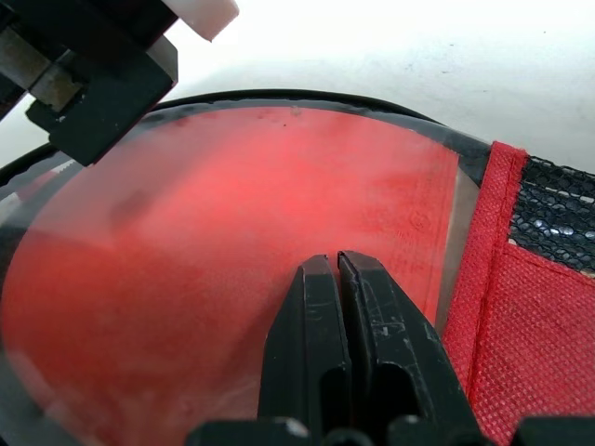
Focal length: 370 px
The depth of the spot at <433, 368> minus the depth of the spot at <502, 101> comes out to -13.6 cm.
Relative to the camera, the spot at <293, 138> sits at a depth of 14.6 cm.
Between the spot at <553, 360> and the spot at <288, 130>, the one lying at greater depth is the spot at <288, 130>.
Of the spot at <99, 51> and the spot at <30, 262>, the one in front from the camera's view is the spot at <99, 51>.
